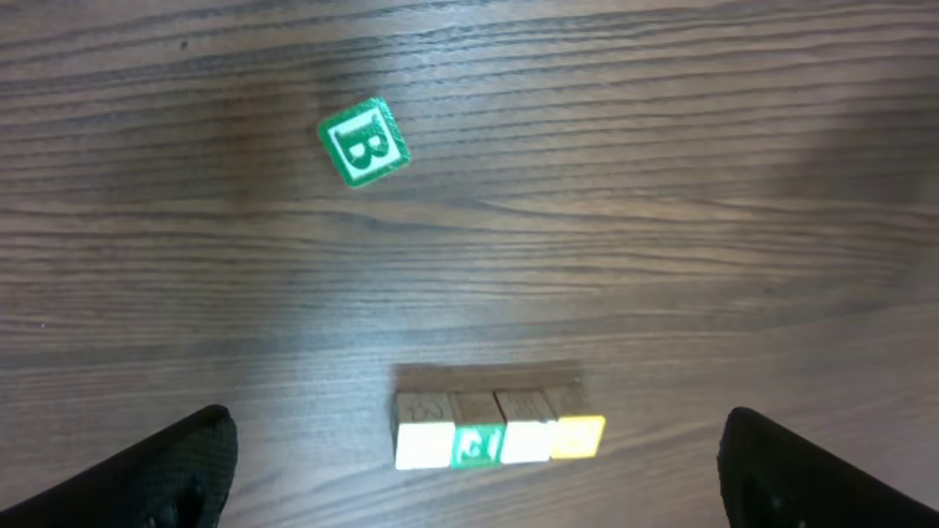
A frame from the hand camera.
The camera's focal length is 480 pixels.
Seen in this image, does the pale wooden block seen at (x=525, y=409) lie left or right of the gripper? right
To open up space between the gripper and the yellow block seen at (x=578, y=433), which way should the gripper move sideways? left
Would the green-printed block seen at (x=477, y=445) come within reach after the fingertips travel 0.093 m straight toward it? no
